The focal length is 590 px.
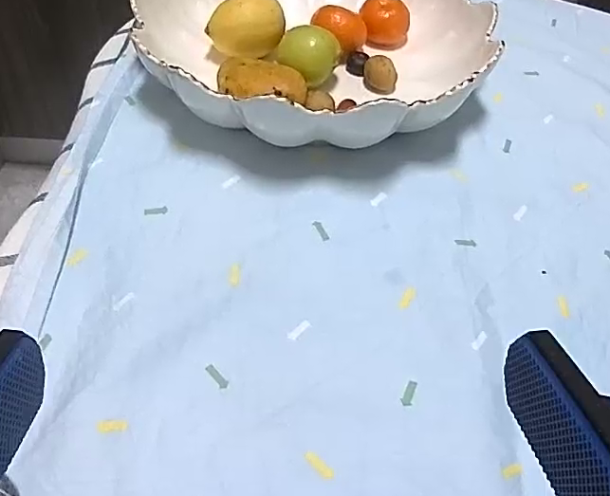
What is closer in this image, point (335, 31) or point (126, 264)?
point (126, 264)

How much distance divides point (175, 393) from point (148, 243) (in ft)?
0.329

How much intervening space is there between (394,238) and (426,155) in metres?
0.083

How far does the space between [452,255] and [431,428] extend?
0.114 metres

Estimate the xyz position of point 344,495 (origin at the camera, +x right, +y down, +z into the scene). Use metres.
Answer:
(0.019, 0.112, 0.247)

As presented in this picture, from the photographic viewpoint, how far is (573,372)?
9.6 cm

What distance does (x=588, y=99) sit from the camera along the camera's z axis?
0.452 metres

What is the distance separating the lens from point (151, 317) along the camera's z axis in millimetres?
304

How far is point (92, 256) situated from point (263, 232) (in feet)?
0.336

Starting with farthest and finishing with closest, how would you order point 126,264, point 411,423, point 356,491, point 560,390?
point 126,264 → point 411,423 → point 356,491 → point 560,390

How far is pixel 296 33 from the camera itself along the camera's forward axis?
1.328 ft

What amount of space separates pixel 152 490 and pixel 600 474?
214 mm

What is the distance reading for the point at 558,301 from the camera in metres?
0.320

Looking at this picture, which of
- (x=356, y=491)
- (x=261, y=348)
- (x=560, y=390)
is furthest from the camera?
(x=261, y=348)

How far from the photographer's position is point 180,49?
1.429 feet

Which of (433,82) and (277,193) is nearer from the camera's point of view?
(277,193)

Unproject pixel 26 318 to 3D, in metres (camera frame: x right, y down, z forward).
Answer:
(-0.152, 0.042, 0.294)

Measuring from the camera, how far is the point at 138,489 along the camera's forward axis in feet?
0.795

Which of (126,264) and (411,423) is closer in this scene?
(411,423)

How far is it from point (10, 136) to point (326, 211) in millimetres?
860

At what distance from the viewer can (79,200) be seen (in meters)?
0.353

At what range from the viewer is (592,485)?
0.080 meters

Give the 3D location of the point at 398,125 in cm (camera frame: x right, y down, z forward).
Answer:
(5.8, -7.4, 35.0)
